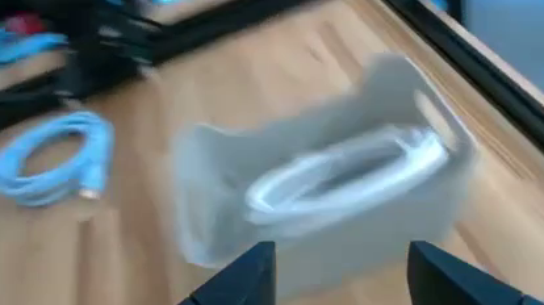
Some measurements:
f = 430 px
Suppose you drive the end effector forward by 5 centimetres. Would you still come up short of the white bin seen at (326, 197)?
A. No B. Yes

B

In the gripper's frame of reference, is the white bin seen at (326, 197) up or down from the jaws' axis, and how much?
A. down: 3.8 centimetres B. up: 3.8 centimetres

A

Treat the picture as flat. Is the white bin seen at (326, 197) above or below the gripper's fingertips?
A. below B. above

B

